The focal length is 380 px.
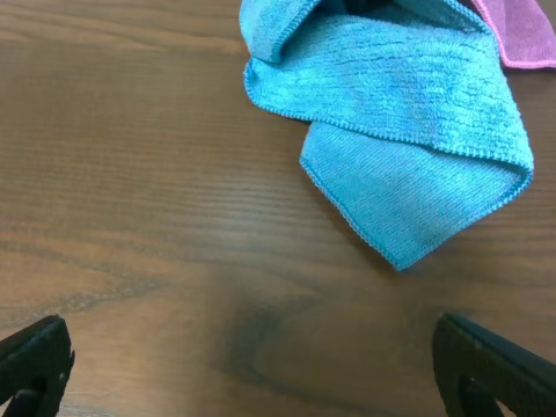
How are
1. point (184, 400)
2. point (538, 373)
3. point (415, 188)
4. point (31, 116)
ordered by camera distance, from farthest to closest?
point (31, 116) → point (415, 188) → point (184, 400) → point (538, 373)

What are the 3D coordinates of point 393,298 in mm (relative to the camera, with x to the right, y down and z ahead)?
(59, 47, 201)

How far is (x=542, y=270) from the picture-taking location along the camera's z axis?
0.722 ft

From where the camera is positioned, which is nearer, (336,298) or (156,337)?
(156,337)

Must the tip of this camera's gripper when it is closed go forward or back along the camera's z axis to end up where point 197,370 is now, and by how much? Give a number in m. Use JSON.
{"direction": "forward", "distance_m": 0.078}

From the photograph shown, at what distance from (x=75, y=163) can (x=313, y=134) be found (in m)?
0.146

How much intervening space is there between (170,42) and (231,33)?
0.048 meters

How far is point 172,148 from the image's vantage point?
0.232m

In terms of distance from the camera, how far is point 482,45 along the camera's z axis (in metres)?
0.187

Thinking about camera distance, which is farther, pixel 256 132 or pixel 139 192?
pixel 256 132

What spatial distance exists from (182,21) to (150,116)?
4.05 inches

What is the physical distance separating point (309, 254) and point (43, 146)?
0.176 m

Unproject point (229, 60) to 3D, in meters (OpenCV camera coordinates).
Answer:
(-0.036, -0.110, 0.277)

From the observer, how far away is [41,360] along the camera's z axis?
7.9 cm

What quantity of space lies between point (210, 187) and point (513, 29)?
0.870 ft

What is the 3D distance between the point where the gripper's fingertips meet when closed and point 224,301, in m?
0.098

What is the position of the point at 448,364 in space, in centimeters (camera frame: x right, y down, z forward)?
(4.0, 3.7, 9.3)

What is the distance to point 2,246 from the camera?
0.619 ft

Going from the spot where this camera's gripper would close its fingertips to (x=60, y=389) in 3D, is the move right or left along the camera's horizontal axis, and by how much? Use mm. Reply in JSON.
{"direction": "left", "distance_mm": 45}

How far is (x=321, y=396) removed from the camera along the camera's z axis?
174 millimetres

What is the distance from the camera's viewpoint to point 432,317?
0.199 m

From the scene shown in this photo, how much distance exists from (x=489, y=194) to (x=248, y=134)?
139 millimetres

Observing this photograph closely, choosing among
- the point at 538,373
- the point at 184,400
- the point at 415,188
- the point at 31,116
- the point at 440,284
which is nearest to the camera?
the point at 538,373

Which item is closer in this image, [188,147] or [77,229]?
[77,229]

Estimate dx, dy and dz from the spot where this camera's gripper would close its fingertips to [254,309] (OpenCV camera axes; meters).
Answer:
(-0.004, 0.017, 0.095)

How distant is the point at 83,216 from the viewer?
203mm

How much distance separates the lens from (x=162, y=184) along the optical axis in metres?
0.219
